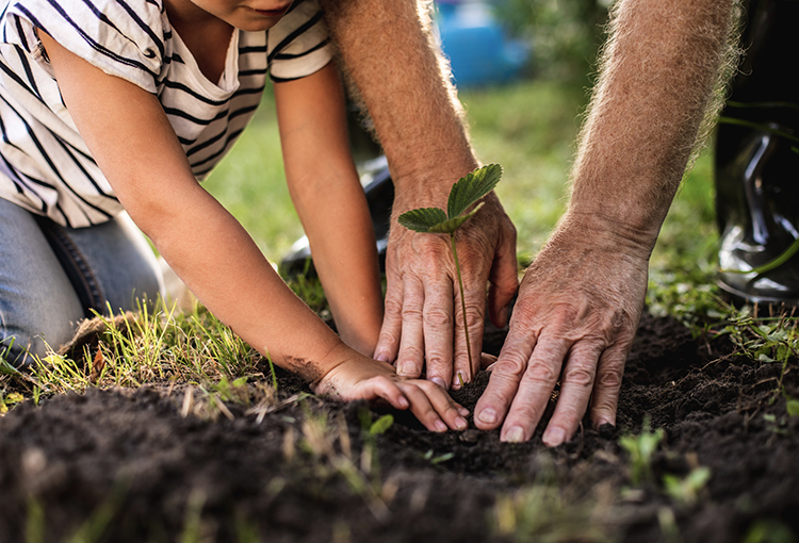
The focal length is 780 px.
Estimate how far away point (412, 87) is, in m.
0.787
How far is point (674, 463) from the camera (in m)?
0.506
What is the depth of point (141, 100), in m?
0.647
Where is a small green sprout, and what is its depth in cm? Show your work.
Location: (456, 217)
Opposite edges: (469, 173), (469, 364)
Size in pixels = 364 − 173 = 191 px
Physical size ≈ 16.0 cm
Distance = focal length × physical size ÷ size in pixels = 780 × 16.0 ÷ 191 = 65.3 cm
